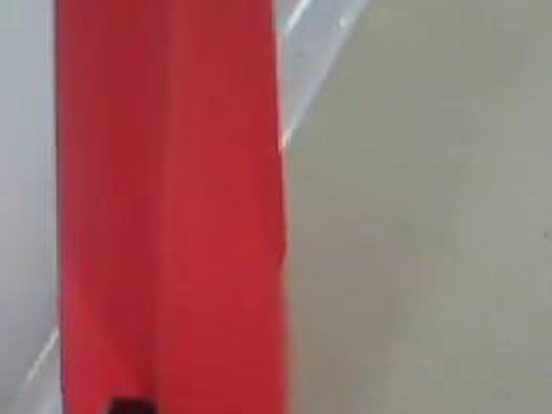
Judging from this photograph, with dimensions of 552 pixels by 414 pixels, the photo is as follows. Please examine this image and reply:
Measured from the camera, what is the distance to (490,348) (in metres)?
0.26

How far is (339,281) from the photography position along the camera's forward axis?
0.800ft

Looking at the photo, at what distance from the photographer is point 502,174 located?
0.26 metres

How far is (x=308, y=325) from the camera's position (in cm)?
24.0

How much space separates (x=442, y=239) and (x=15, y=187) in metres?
0.10

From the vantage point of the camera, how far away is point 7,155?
0.722 feet

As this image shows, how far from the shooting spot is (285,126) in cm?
24.1

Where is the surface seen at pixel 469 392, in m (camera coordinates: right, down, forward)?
(0.045, 0.044, 0.252)

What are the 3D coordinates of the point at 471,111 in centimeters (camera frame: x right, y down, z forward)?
(4.7, -2.3, 26.2)

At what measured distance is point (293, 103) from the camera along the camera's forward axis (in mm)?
241

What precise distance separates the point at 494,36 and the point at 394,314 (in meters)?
0.07

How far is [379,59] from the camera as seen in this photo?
25.4 centimetres

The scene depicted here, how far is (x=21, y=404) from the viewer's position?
21.4 centimetres

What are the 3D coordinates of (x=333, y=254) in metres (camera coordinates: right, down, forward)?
(0.013, 0.011, 0.244)
